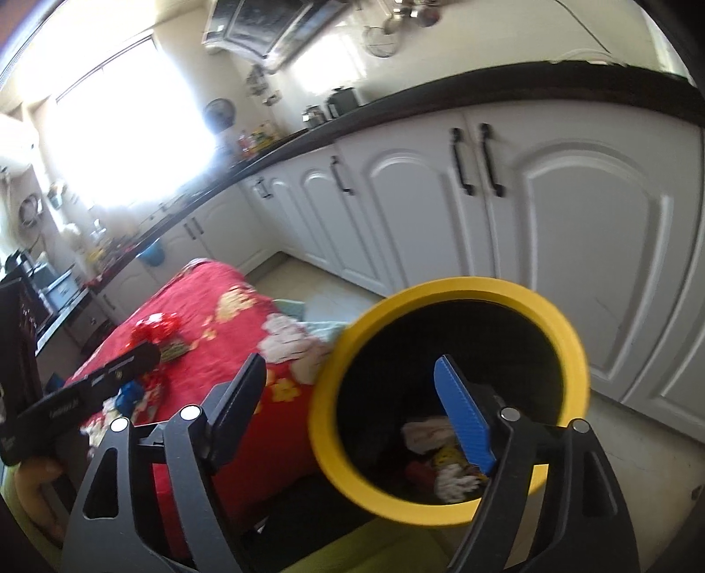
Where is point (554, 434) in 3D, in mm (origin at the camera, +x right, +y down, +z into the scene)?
(67, 48, 61)

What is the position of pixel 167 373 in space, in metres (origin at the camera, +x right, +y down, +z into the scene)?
(-0.258, 0.118, 0.304)

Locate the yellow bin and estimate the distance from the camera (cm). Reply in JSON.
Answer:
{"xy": [569, 348], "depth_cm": 17.9}

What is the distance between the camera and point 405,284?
84.5 centimetres

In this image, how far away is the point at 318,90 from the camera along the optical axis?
1.254 meters

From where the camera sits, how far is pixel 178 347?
329 mm

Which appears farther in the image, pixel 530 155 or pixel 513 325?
pixel 530 155

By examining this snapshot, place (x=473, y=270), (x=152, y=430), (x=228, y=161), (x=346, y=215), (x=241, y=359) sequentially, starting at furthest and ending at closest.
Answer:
(x=228, y=161) → (x=346, y=215) → (x=473, y=270) → (x=241, y=359) → (x=152, y=430)

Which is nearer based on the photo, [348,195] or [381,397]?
[381,397]

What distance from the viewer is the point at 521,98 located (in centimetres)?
24.1

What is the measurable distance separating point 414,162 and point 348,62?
0.981m

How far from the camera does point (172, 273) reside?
1.473 meters

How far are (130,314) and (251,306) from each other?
1.689 metres

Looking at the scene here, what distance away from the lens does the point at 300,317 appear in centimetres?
39.0

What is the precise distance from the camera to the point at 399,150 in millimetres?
501

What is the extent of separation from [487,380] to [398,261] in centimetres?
50.5

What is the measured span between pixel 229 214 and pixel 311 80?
1002mm

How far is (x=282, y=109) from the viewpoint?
1634mm
